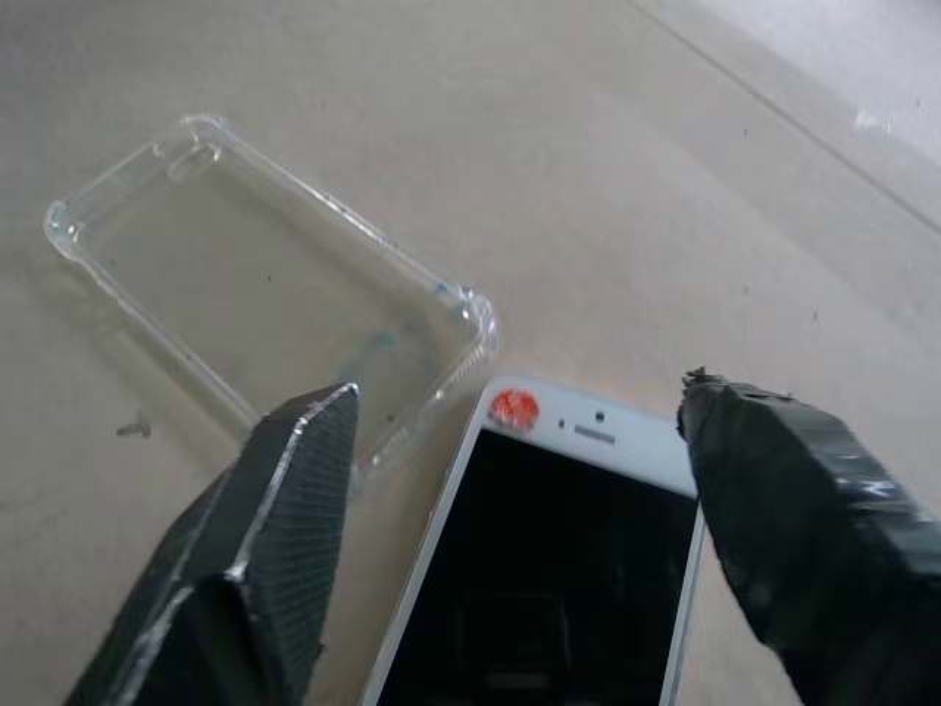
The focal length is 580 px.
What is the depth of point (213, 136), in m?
0.189
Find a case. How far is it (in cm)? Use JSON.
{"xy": [266, 271], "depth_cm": 16.5}
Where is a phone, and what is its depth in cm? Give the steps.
Pixel: (559, 575)
Opposite edges: (424, 537), (695, 584)
Apparent size = √((695 − 424)² + (584 − 537)²) = 275 px
Real size ≈ 5.9 cm
Distance = focal length × real size ÷ apparent size = 580 × 5.9 ÷ 275 = 12.4 cm
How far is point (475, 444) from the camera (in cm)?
13.6
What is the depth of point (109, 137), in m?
0.190
